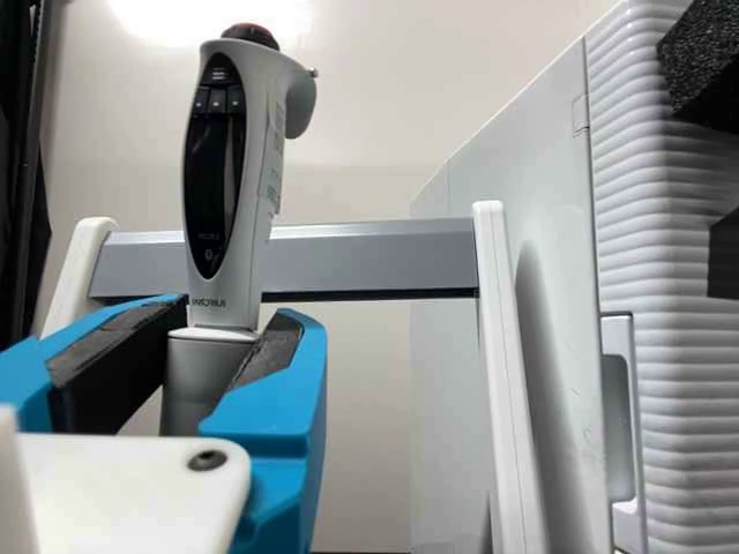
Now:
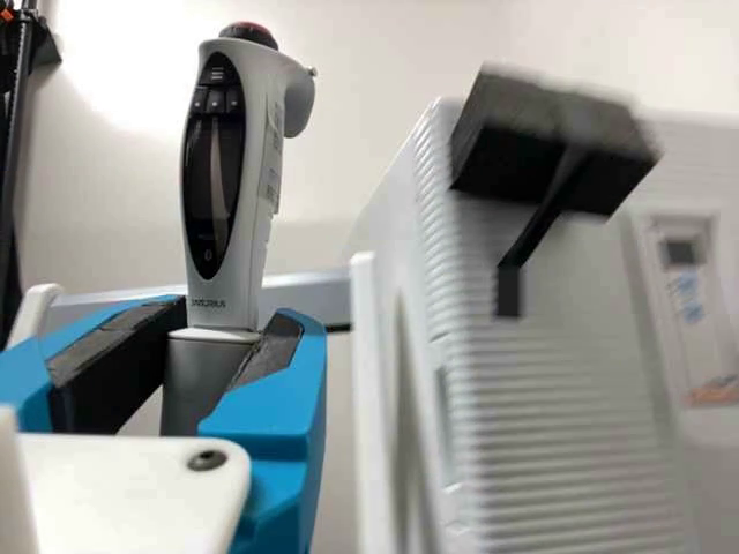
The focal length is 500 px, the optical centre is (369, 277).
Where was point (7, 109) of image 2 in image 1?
[32, 23]
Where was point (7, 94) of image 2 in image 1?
[33, 7]
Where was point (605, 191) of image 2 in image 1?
out of view
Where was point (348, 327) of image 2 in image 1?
[469, 292]
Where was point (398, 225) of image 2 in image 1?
[535, 168]
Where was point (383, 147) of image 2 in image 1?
[443, 86]
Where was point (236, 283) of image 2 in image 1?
moved
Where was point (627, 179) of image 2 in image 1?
out of view
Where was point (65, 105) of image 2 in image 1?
[95, 22]
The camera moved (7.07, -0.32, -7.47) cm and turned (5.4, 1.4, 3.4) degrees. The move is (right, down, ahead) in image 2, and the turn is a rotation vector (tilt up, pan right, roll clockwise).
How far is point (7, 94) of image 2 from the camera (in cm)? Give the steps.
Match in image 1: (33, 7)
Lens distortion: small
Corrected for the turn = (33, 7) rotated by (-5.4, -1.4, -3.4) degrees = (16, 81)
Parallax in y = 81 - 94 = -13 px
Pixels from centre = 81 - 277 = -196 px
Depth = (focal length · move down - pixels from centre · move ahead) / parallax = (500 · (-0.32) - (-196) · (-7.47)) / (-13) = (-160 - 1464.12) / (-13) = -1624.12 / (-13) = 124.9 cm
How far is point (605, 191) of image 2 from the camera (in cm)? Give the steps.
Match in image 1: out of view, so can't triangulate
Depth by eye ≈ 29.3 cm
